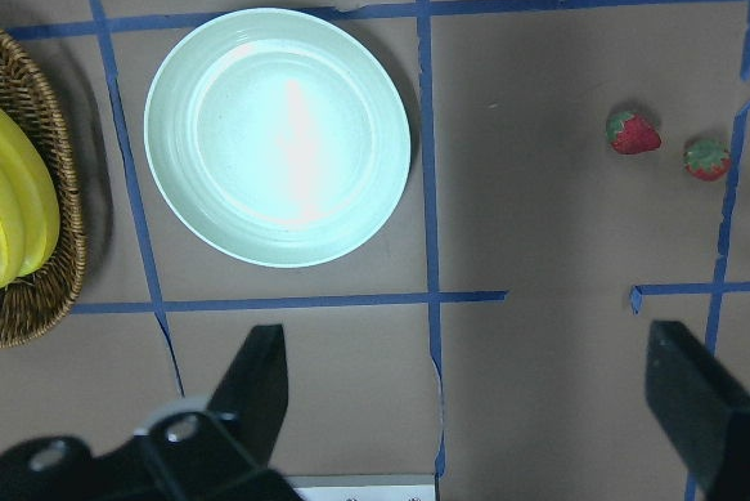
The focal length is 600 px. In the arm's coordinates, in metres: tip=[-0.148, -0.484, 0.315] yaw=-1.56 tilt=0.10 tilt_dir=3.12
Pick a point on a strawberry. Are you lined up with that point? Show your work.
Strawberry: at (631, 134)
Spot straight below the gripper: (446, 116)
Error right in the picture ≈ 0.133 m
Error up in the picture ≈ -0.010 m
Picture right, in the arm's axes = (cos(yaw), sin(yaw)) = (cos(-1.56), sin(-1.56)) = (0.011, -1.000)
Picture up, in the arm's axes = (-sin(yaw), cos(yaw)) = (1.000, 0.011)
Move = error right × picture right + error up × picture up = 0.133 × (0.011, -1.000) + (-0.010) × (1.000, 0.011) = (-0.009, -0.133) m
New position = tip + move = (-0.148, -0.484) + (-0.009, -0.133) = (-0.157, -0.617) m
Distance to move = √((-0.009)² + (-0.133)²) = 0.133 m
Lined up (within 0.02 m)? 0.133 ≥ 0.02, so no
